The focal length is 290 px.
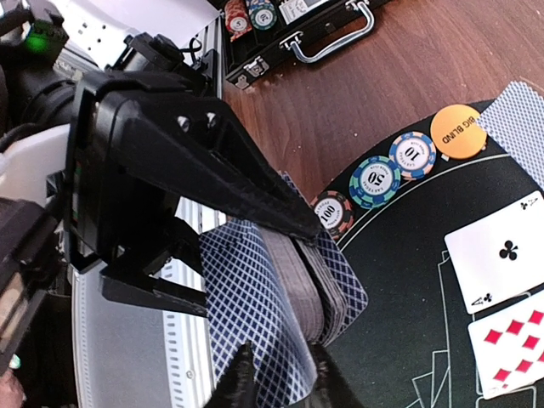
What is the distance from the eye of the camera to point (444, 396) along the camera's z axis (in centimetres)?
15.1

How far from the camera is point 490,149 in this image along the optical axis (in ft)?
0.586

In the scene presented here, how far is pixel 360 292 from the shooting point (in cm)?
9.0

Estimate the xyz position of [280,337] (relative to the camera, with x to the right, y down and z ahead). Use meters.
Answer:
(0.001, 0.044, 0.087)

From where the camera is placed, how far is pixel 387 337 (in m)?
0.192

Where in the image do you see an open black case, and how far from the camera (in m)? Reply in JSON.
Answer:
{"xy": [293, 38], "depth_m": 0.306}

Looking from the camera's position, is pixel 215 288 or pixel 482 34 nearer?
pixel 215 288

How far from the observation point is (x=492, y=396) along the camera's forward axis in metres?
0.130

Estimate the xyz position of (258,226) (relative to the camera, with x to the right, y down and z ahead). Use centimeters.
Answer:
(-0.6, 0.9, 10.2)

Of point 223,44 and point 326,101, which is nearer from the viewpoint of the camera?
point 326,101

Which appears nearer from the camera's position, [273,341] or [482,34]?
[273,341]

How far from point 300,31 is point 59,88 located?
10.73 inches

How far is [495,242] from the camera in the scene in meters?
0.163

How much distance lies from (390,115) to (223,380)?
0.808 ft

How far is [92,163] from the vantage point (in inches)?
3.56

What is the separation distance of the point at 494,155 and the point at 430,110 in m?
0.069

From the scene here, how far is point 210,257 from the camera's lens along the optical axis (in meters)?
0.134

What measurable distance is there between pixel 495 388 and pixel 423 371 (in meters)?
0.058
